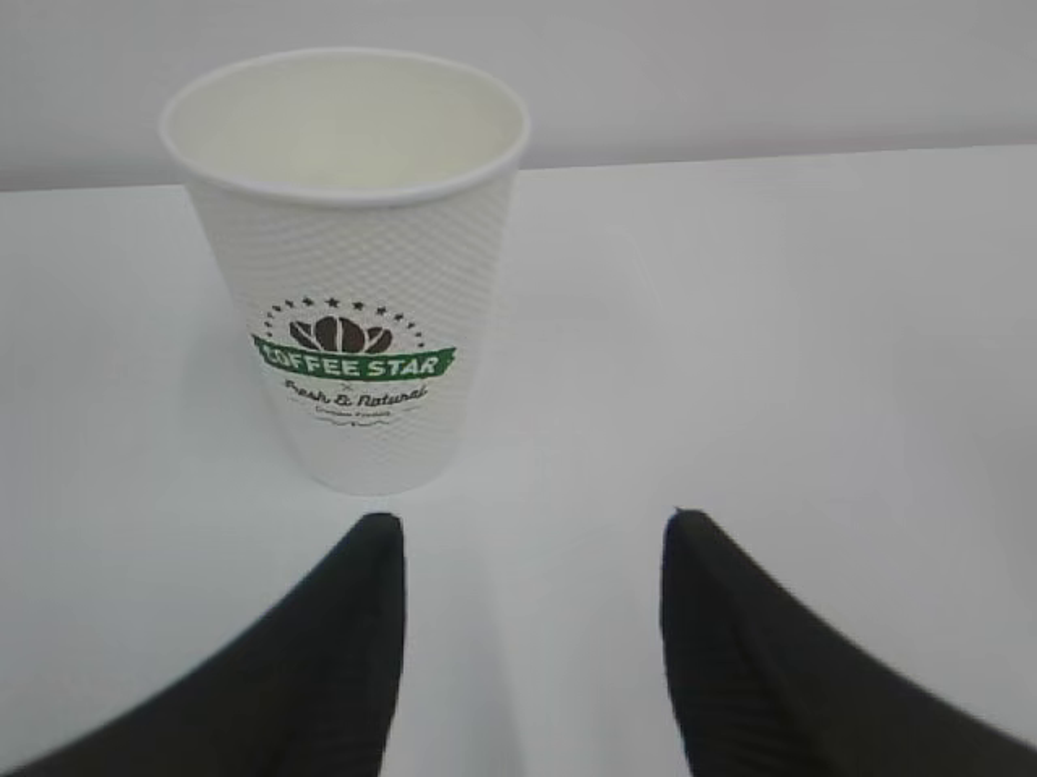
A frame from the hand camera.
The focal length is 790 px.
Q1. Let me know whether the paper cup at pixel (354, 267) exceeds 17 centimeters in width. (Y/N)
A1. N.

Q2. Length of the paper cup at pixel (354, 267) (longest side) in centimeters? Leave out the unit.
A2. 11.5

Q3. What's the z-distance of the paper cup at pixel (354, 267) from the camera in centimeters? Leave out the unit.
A3. 18.6

